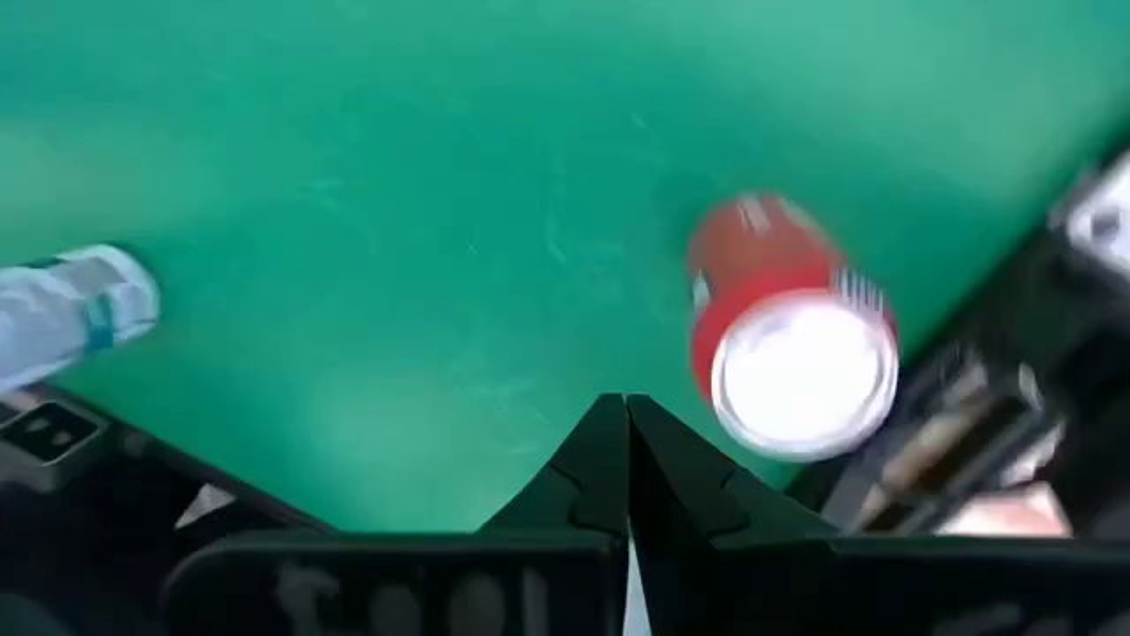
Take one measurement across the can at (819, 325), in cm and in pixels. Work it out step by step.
Real span ~ 5.5 cm
Edges: (693, 330), (892, 323)
Span in the image = sqrt((892 - 693)**2 + (330 - 323)**2) = 199 px
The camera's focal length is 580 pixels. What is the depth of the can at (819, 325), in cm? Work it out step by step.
Depth = focal length * real span / span in the image = 580 * 5.5 / 199 = 16.0 cm
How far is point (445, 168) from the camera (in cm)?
28.5
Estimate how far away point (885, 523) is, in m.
0.31
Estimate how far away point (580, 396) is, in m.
0.33
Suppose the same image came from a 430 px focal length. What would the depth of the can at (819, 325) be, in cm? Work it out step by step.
Depth = focal length * real span / span in the image = 430 * 5.5 / 199 = 11.9 cm
